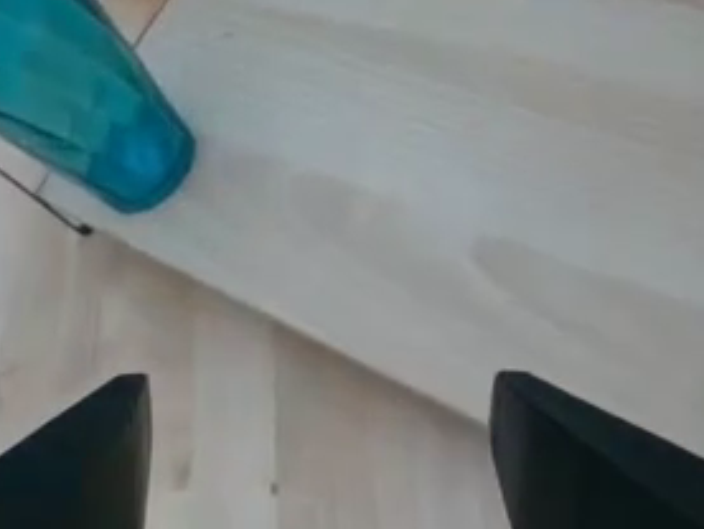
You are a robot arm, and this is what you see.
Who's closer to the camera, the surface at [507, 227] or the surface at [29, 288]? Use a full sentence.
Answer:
Looking at the surface at [507, 227] and the surface at [29, 288], the camera sits closer to the surface at [507, 227].
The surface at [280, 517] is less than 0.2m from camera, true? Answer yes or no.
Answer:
no
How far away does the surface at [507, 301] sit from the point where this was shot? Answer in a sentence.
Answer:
The camera's distance to the surface at [507, 301] comes out to 0.325m.
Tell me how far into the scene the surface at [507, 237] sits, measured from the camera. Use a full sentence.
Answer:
From where the picture was taken, the surface at [507, 237] is about 0.337m away.
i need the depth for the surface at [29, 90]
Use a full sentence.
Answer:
The distance between the lens and the surface at [29, 90] is 0.327m.
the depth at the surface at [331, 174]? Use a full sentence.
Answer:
From where the picture was taken, the surface at [331, 174] is about 0.385m away.
